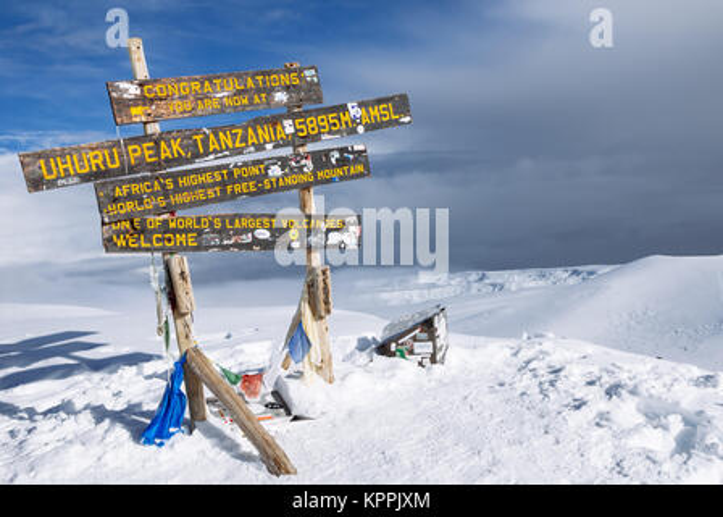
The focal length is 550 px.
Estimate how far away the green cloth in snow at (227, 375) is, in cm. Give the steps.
Endpoints: (217, 366), (241, 376)
Real size: about 30.9 cm
Apparent size = sqrt((241 - 217)^2 + (376 - 366)^2) = 26 px
Depth = focal length * real size / apparent size = 550 * 30.9 / 26 = 653.7 cm
